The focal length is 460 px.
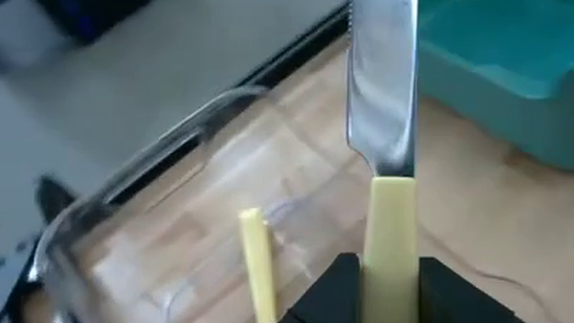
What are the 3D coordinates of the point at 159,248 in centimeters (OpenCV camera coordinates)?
(-10.5, 7.4, 39.6)

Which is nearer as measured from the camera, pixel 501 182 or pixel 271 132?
pixel 501 182

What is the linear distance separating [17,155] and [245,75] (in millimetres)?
2110

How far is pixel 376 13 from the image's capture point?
0.352 feet

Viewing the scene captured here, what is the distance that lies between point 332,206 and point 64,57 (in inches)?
105.92

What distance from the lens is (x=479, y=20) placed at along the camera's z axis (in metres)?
0.427

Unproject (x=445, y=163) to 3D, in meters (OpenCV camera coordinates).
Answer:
(0.124, 0.002, 0.347)

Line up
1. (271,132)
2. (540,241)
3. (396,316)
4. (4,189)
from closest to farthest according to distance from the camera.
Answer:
(396,316), (540,241), (271,132), (4,189)

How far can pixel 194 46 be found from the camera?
7.664 ft

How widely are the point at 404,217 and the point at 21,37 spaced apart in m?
3.340

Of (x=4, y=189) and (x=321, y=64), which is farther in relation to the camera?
(x=4, y=189)

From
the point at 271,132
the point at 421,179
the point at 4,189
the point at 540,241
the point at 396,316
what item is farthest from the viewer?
the point at 4,189

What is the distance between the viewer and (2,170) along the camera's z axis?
2.191m

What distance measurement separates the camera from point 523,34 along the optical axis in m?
0.396

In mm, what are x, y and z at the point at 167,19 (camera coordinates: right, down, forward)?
(-618, -750, 2590)

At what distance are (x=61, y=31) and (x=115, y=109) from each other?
2.493ft

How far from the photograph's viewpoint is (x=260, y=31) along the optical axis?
2.235 m

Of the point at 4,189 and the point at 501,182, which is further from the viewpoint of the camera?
the point at 4,189

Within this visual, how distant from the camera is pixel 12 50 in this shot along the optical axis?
2.907m

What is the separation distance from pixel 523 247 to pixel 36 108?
258.0cm

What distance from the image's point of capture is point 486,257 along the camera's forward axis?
0.951 ft

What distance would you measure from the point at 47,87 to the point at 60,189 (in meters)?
2.365

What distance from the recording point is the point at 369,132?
10.3 centimetres
